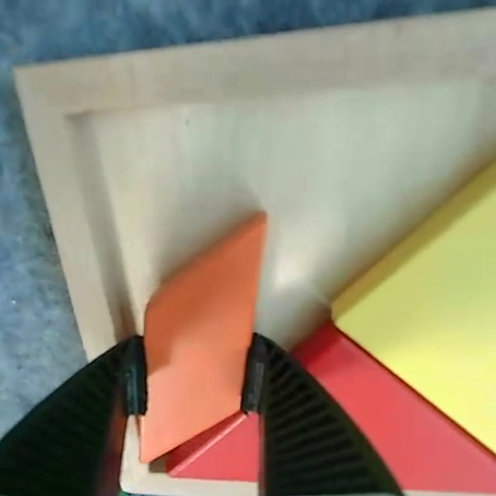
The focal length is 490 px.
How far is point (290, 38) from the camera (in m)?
0.09
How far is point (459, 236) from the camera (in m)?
0.10
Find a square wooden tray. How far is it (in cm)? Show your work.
Pixel: (342, 130)
Opposite edges: (52, 218), (483, 164)
Apparent size = sqrt((483 - 52)^2 + (218 - 164)^2) = 434 px
Actual size ≈ 8.9 cm
Distance = focal length * actual size / apparent size = 490 * 8.9 / 434 = 10.0 cm
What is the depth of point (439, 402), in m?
0.11
